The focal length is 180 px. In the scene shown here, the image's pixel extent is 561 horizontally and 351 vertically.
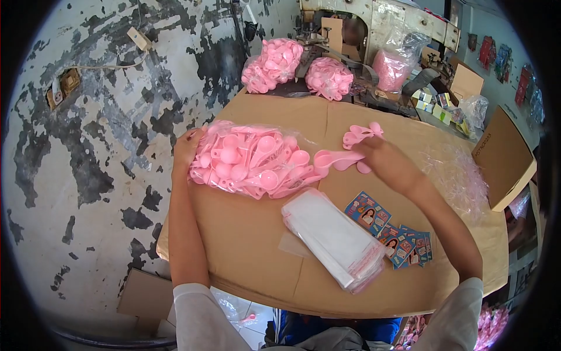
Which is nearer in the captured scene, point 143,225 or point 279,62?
point 279,62

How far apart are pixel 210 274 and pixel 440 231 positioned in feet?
1.45

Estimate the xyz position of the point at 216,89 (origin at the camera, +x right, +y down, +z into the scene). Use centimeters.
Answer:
(-42.2, -58.3, 111.4)

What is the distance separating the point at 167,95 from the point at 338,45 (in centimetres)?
89.6

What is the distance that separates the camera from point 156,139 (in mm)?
760

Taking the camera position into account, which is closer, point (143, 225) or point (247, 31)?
point (143, 225)

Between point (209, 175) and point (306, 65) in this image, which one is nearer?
point (209, 175)

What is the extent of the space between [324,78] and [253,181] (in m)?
0.42

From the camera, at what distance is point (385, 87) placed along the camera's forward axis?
0.58 m

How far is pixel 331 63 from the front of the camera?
616mm

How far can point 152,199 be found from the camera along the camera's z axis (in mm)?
793

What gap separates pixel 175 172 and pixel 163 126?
0.62 meters

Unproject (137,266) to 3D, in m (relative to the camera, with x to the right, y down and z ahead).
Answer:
(-0.778, 0.523, 0.674)

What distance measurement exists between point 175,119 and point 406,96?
1.11m

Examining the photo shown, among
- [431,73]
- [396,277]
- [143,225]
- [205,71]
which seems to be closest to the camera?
[396,277]

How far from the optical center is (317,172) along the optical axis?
0.39 m

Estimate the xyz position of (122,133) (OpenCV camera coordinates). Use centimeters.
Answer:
(-68.1, -17.2, 55.5)

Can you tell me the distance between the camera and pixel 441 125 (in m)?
0.47

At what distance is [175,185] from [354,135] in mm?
452

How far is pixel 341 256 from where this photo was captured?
0.874ft

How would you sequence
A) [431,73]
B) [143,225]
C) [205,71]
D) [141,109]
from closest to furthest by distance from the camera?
[431,73]
[141,109]
[143,225]
[205,71]

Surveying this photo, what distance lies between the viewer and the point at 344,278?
243 mm

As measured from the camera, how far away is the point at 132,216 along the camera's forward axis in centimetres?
66.2
